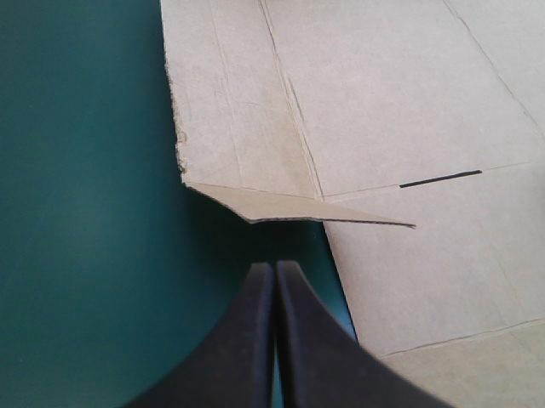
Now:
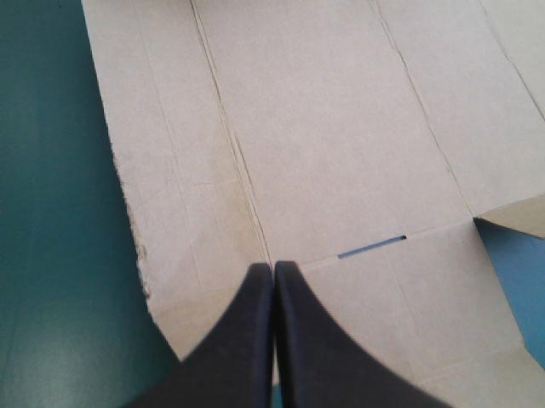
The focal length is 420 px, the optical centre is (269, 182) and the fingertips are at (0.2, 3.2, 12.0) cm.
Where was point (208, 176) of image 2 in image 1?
[257, 99]
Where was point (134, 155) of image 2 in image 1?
[185, 65]
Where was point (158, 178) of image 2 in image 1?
[207, 88]
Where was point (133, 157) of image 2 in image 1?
[184, 66]
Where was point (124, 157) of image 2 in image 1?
[176, 64]
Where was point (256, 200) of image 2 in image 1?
[307, 131]
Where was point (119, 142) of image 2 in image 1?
[173, 52]
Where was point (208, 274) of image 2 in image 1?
[250, 173]
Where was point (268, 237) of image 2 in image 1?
[319, 164]
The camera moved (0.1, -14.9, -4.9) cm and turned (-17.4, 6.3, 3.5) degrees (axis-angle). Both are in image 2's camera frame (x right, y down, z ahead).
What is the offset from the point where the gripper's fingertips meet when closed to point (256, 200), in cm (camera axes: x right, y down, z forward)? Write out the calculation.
In image 1: (307, 131)
Lens distortion: small
With the camera's turn undone = (307, 131) rotated by (17.4, -6.3, -3.5) degrees = (254, -8)
Disparity in y = -8 - 200 = -208 px
Pixels from centre = -8 - 182 = -190 px
Depth = (focal length · move down - pixels from centre · move ahead) / disparity = (420 · (-14.9) - (-190) · (-4.9)) / (-208) = (-6258 - 931) / (-208) = -7189 / (-208) = 34.6 cm
Right of the camera = (x - centre x) · depth / focal length = (256 - 269) · 34.6 / 420 = -1.1 cm
Down from the camera = (y - centre y) · depth / focal length = (200 - 182) · 34.6 / 420 = 1.5 cm
From the fingertips = (right, down, depth) - fingertips = (-1.1, 1.5, 34.6) - (0.2, 3.2, 12.0) = (-1.3, -1.7, 22.6) cm
If I closed now, would that point be between the fingertips? no
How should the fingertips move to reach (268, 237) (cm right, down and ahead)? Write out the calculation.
In image 1: (319, 164)
Lens distortion: small
With the camera's turn undone = (319, 164) rotated by (17.4, -6.3, -3.5) degrees = (269, 29)
Disparity in y = 29 - 237 = -208 px
Pixels from centre = 29 - 182 = -153 px
Depth = (focal length · move down - pixels from centre · move ahead) / disparity = (420 · (-14.9) - (-153) · (-4.9)) / (-208) = (-6258 - 749.7) / (-208) = -7007.7 / (-208) = 33.7 cm
Right of the camera = (x - centre x) · depth / focal length = (268 - 269) · 33.7 / 420 = -0.1 cm
Down from the camera = (y - centre y) · depth / focal length = (237 - 182) · 33.7 / 420 = 4.4 cm
From the fingertips = (right, down, depth) - fingertips = (-0.1, 4.4, 33.7) - (0.2, 3.2, 12.0) = (-0.3, 1.2, 21.7) cm
If I closed now, would that point be between the fingertips? no
